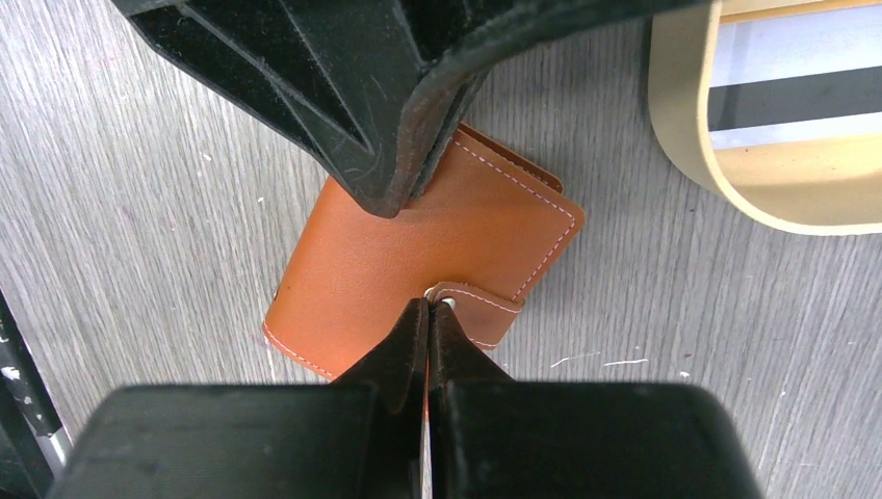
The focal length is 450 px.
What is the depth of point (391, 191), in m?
0.112
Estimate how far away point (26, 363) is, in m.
0.208
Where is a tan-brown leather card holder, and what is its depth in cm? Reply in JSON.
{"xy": [469, 244], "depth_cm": 14.6}
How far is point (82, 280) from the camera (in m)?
0.187
